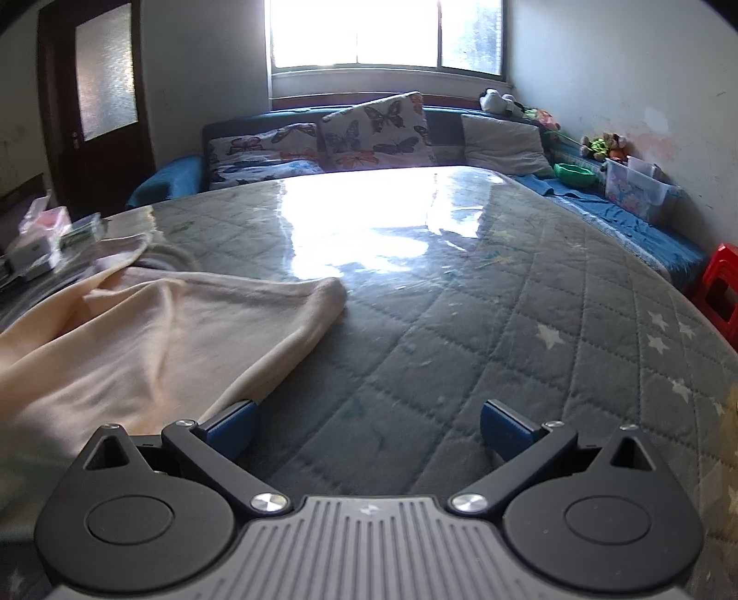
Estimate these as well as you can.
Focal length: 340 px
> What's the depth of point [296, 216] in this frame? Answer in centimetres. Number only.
36.8
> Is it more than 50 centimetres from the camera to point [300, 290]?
Nope
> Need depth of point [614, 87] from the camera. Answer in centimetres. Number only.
138.1
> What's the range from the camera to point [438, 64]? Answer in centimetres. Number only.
227.6
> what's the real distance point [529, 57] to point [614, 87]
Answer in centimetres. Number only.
99.0
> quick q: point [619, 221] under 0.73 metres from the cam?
Nope
